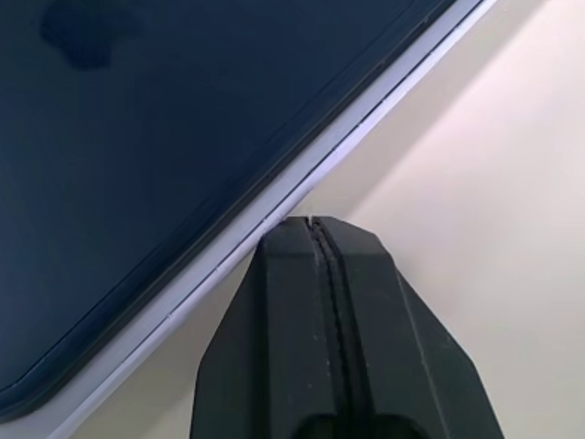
- Range to pixel (x=402, y=345) in m?
- About 0.064 m from the camera.
- camera to pixel (x=491, y=63) distance pls
Measure in m.
- Maybe 0.131 m.
- Please compute the straight-line distance between pixel (x=99, y=58) and pixel (x=388, y=279). Measure in m.
- About 0.057 m apart.
